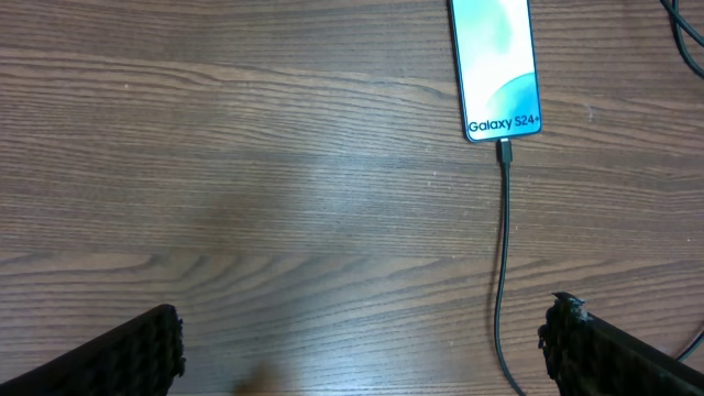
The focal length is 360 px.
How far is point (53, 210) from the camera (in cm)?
29.1
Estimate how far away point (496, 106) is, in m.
0.328
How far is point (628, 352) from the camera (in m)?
0.069
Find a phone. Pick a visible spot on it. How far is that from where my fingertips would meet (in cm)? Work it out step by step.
Where the fingertips would meet: pixel (349, 324), depth ≈ 9.5 cm
Phone: pixel (497, 66), depth ≈ 32.7 cm
Ahead = object depth - fingertip depth = 32.7 - 9.5 = 23.2 cm
Right of the fingertips ≈ 13.4 cm
Down from the fingertips ≈ -15.5 cm
Straight-line distance = √(ahead² + right² + down²) = √(23.2² + 13.4² + (-15.5)²) = 31.0 cm
